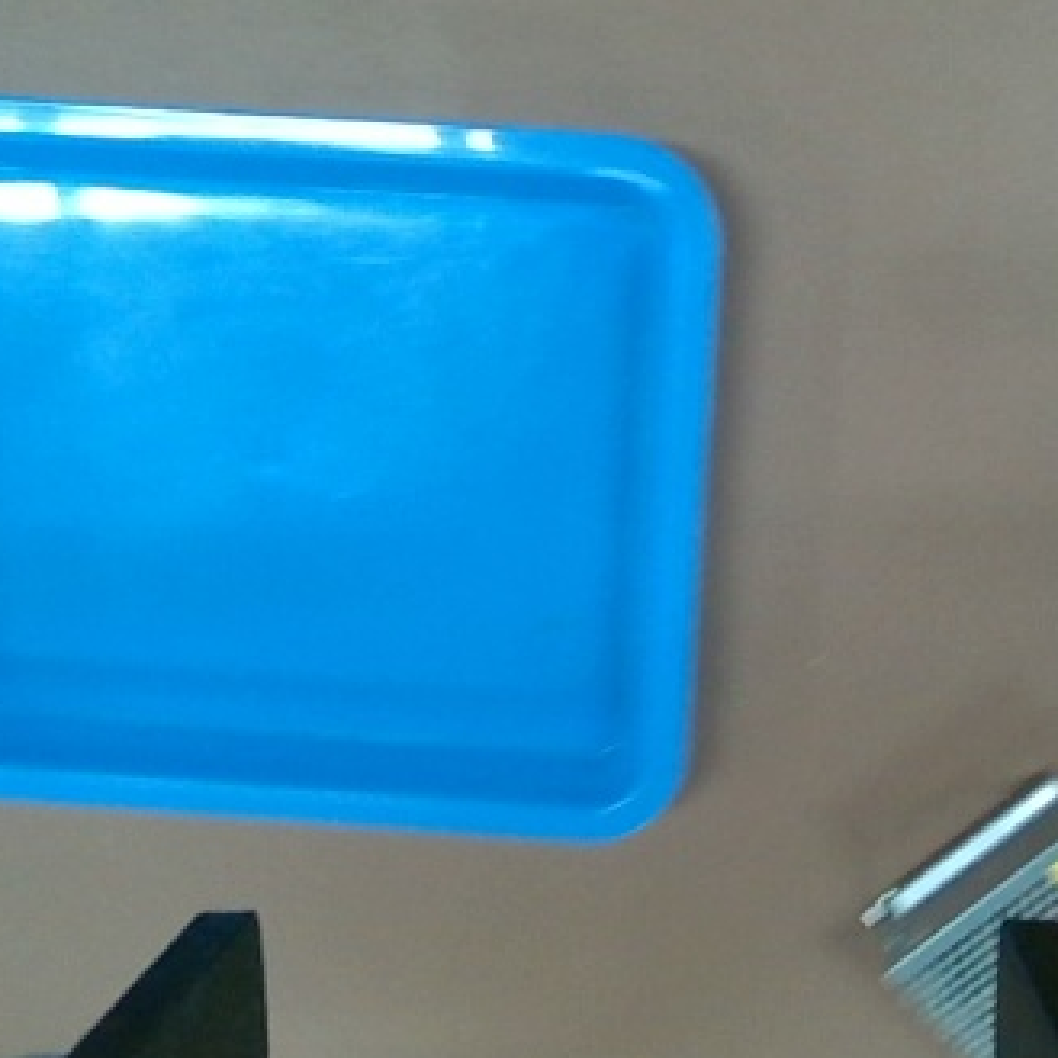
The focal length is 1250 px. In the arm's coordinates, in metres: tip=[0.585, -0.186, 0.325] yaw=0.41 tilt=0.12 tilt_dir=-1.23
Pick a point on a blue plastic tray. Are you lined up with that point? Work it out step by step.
Blue plastic tray: at (252, 455)
Going straight down, the gripper lands at: (685, 512)
Offset right in the picture: about -0.168 m
Offset up in the picture: about 0.021 m
Picture right, in the arm's axes = (cos(yaw), sin(yaw)) = (cos(0.41), sin(0.41)) = (0.917, 0.399)
Picture up, in the arm's axes = (-sin(yaw), cos(yaw)) = (-0.399, 0.917)
Move = offset right * picture right + offset up * picture up = -0.168 * (0.917, 0.399) + 0.021 * (-0.399, 0.917) = (-0.162, -0.048) m
Target = tip + move = (0.585, -0.186) + (-0.162, -0.048) = (0.423, -0.234) m
Length of the move = sqrt((-0.162)^2 + (-0.048)^2) = 0.169 m
Lined up (within 0.02 m)? 0.169 >= 0.02, so no
